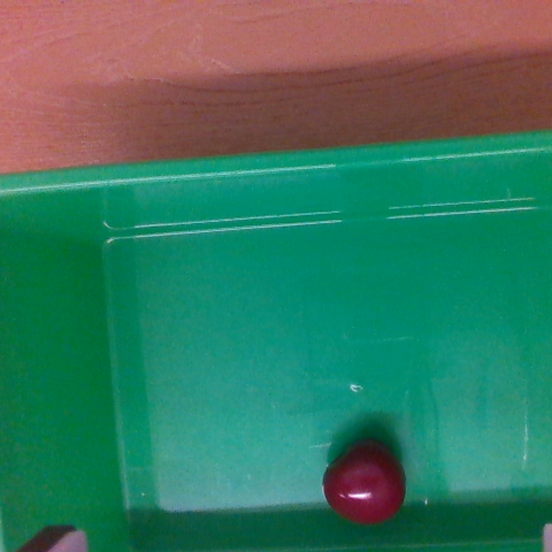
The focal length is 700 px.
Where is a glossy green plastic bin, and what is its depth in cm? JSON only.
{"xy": [39, 345], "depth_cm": 41.0}
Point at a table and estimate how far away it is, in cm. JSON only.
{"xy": [178, 81], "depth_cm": 47.8}
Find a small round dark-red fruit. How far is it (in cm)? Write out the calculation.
Pixel: (365, 483)
Endpoints: (337, 513), (397, 454)
Size in pixels = sqrt((397 - 337)^2 + (513 - 454)^2) = 84 px
Physical size: about 5.4 cm
Distance = focal length * physical size / size in pixels = 700 * 5.4 / 84 = 45.0 cm
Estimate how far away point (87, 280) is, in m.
0.468
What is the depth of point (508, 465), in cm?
48.4
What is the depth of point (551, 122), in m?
0.464
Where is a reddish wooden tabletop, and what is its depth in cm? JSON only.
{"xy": [292, 68], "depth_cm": 47.2}
